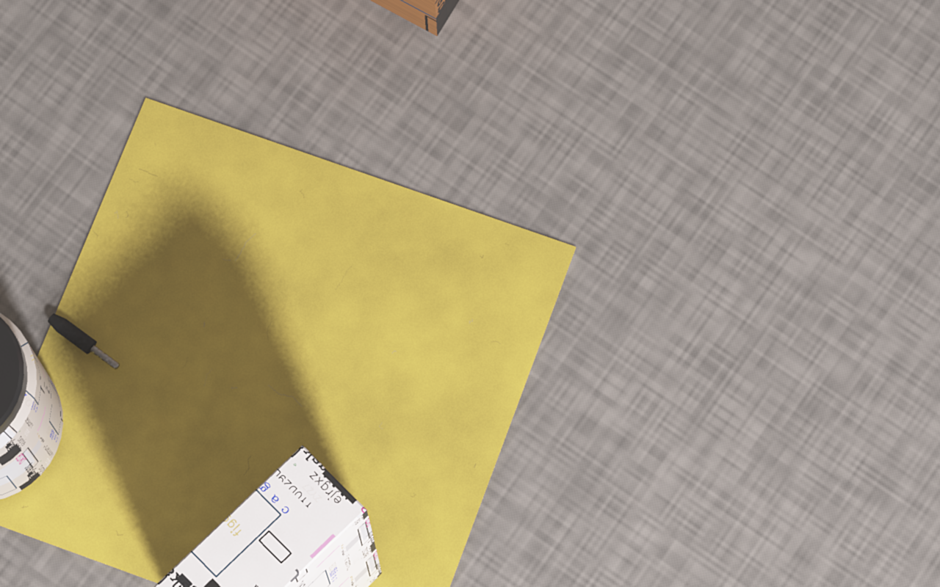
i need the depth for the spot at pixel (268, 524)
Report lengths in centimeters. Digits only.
136
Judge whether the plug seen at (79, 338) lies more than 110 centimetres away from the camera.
Yep.
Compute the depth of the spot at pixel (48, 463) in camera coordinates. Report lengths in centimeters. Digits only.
153
